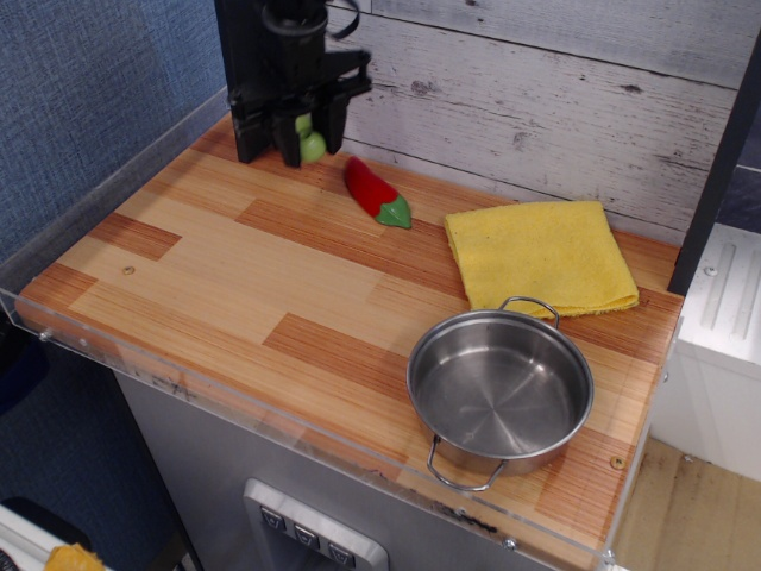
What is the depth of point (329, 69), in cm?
48.6
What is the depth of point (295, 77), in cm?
46.6
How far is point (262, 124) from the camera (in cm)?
48.8
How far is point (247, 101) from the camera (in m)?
0.47
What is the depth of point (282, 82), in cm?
47.7
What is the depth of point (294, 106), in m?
0.49
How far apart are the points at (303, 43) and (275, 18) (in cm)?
2.3
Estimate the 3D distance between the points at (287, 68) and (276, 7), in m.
0.04
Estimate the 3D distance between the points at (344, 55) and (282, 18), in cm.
6.7
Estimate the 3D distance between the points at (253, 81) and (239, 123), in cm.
2.9
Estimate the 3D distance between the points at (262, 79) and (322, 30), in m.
0.06
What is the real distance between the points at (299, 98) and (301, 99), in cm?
0.2
